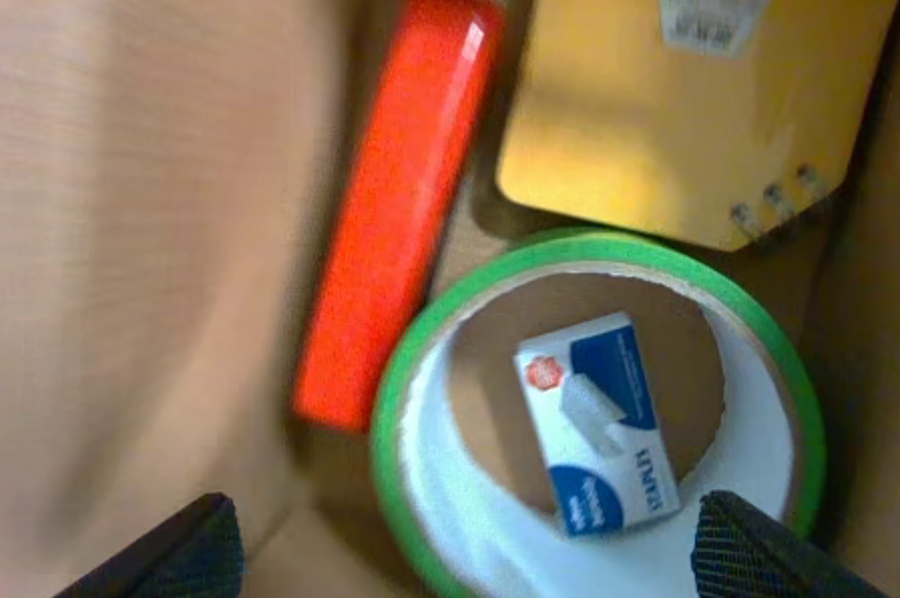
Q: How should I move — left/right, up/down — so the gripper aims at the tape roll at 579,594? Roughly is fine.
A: right by 2cm / down by 5cm
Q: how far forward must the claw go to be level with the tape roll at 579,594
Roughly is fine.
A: 3cm
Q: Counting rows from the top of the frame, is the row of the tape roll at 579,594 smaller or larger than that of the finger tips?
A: larger
